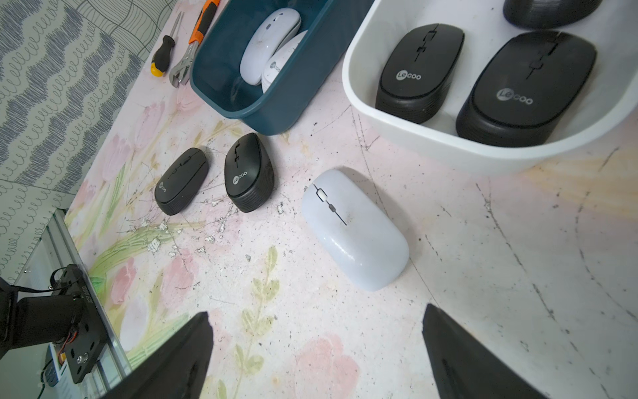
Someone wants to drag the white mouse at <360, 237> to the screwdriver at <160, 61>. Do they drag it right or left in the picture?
left
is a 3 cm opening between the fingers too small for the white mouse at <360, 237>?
Yes
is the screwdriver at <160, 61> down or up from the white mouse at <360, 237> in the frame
up
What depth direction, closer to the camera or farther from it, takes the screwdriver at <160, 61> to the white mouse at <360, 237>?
closer
